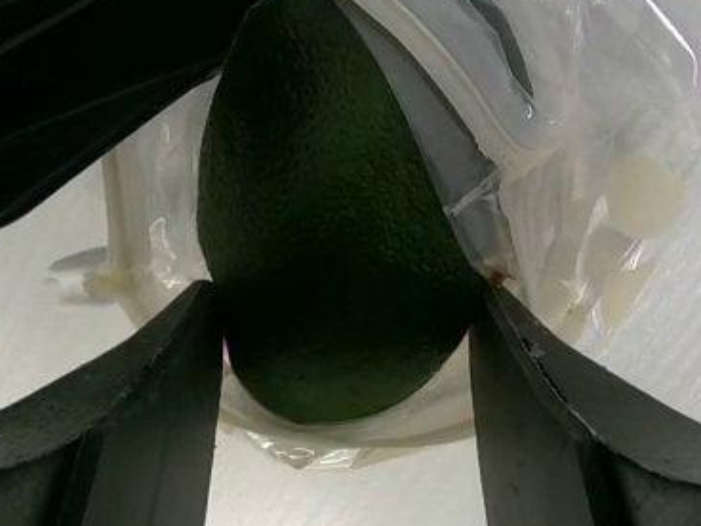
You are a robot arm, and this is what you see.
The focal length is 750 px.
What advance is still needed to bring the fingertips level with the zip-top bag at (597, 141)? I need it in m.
0.030 meters
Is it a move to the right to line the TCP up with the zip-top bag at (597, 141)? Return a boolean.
true
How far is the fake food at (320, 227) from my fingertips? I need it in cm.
3.5 centimeters
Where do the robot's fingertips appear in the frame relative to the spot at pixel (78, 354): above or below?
above
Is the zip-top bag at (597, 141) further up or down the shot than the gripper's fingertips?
up
